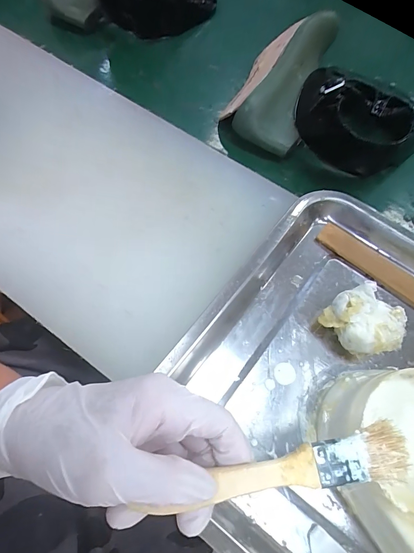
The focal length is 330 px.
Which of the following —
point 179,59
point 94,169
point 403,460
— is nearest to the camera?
point 403,460

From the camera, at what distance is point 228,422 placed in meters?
0.168

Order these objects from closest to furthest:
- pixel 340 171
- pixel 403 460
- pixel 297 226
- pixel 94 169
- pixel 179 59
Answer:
pixel 403 460, pixel 297 226, pixel 94 169, pixel 340 171, pixel 179 59

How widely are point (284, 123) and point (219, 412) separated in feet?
1.123

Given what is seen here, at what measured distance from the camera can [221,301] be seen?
0.844 feet

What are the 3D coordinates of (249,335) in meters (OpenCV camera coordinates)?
(0.035, 0.049, 0.267)

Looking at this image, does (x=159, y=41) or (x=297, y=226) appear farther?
(x=159, y=41)

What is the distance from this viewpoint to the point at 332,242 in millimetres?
304

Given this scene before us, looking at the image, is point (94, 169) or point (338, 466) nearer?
point (338, 466)

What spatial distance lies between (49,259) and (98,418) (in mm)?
192

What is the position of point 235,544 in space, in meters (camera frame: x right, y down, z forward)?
(0.017, 0.163, 0.190)

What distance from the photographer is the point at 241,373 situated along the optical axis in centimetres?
25.2

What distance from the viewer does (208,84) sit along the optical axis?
511mm

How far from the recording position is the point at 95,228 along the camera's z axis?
31.6cm

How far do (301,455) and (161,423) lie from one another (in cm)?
7.6

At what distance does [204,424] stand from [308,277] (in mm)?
173

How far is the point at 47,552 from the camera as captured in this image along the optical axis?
9.38 inches

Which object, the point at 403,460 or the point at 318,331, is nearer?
the point at 403,460

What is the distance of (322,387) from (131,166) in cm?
27.5

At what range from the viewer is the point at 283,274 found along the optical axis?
0.291m

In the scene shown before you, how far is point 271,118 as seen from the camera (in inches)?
15.25

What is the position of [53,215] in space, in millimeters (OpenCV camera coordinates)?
(-148, -59, 317)

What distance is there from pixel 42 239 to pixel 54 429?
20.5 centimetres
